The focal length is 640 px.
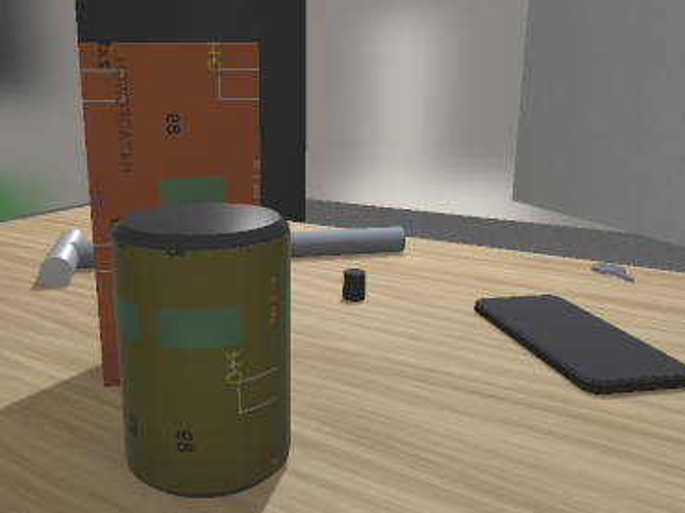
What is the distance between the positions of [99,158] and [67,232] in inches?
12.37

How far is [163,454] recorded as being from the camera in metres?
0.250

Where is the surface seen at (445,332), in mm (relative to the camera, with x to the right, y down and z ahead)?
(68, 51, 446)

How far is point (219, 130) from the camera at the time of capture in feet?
1.073

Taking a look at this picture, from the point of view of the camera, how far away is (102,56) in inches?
11.94

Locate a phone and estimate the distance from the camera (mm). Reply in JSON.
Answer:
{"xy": [584, 345], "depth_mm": 411}

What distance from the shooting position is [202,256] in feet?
0.749

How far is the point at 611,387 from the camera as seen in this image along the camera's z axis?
36.4 centimetres

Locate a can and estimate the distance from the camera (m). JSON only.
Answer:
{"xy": [204, 345], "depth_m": 0.237}

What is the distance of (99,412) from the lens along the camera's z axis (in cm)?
32.0

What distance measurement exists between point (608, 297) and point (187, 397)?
0.392 meters

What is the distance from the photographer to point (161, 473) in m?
0.252

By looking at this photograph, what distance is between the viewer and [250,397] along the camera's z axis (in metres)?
0.251

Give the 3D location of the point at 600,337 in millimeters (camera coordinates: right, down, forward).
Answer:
(159, 50, 423)
